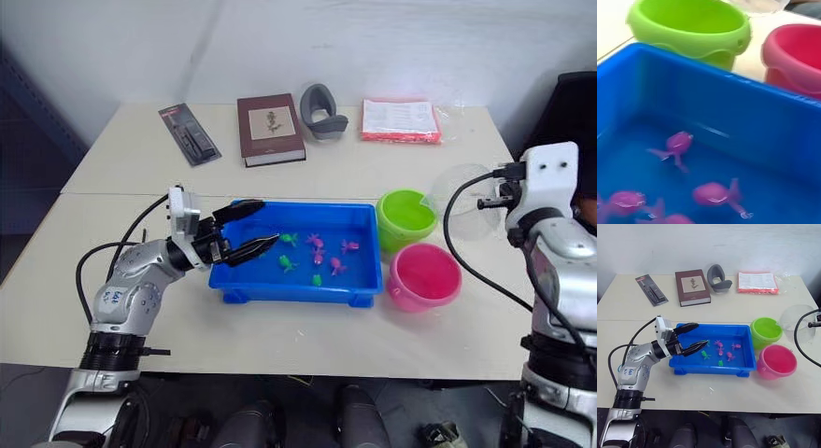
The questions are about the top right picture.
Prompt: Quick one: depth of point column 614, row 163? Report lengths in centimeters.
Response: 28.8 centimeters

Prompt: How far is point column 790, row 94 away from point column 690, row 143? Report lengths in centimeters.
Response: 8.8 centimeters

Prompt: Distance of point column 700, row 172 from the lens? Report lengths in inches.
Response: 11.5 inches

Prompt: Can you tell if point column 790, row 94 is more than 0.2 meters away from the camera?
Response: yes

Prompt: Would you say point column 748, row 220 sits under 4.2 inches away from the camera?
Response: no

